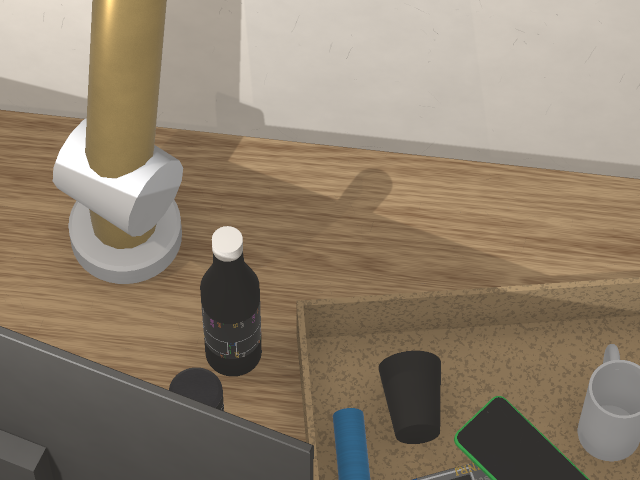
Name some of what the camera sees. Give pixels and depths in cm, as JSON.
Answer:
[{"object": "bottle", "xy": [231, 307], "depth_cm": 210.6}]

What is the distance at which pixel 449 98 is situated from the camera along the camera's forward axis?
236.2cm

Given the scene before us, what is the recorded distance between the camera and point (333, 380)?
2224mm

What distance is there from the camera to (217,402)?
2.067 metres

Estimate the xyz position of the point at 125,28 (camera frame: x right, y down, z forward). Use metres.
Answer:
(-0.183, -0.199, 1.992)

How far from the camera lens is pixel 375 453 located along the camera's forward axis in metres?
2.181

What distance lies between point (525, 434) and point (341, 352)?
0.227 m

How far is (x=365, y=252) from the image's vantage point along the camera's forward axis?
2.309 metres

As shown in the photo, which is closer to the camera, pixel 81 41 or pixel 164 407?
pixel 164 407

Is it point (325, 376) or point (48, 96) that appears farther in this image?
point (48, 96)

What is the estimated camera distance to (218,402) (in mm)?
2068

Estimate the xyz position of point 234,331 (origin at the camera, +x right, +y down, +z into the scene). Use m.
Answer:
(-0.087, 0.093, 2.144)

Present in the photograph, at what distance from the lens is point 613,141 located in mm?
2394

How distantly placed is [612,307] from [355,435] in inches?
12.45

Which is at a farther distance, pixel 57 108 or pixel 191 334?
pixel 57 108

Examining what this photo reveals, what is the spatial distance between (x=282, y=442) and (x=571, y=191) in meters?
0.780

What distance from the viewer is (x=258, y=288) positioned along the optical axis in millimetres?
2123

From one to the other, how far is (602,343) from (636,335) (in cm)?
3.8
